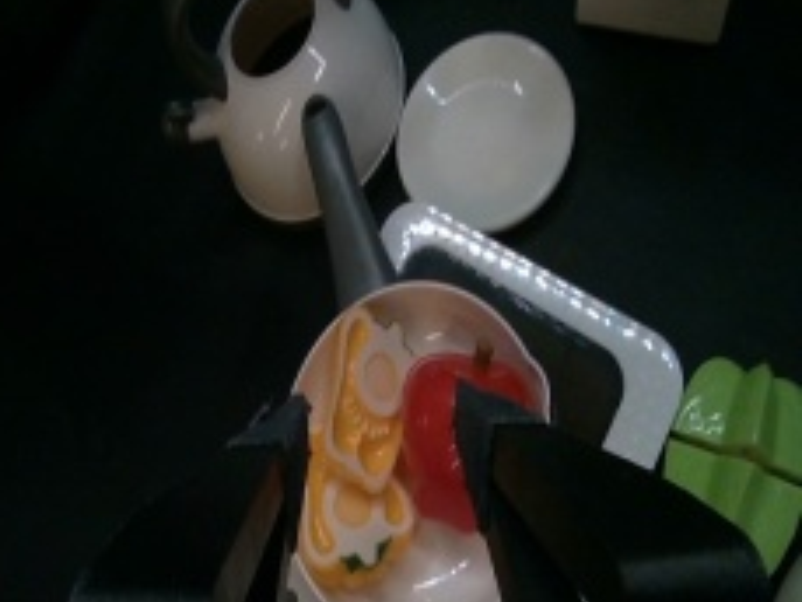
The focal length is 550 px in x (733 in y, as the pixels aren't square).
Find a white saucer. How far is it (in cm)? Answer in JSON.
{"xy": [485, 134], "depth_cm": 32.2}
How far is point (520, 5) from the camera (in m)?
0.346
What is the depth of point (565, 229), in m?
0.294
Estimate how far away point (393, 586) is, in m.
0.240
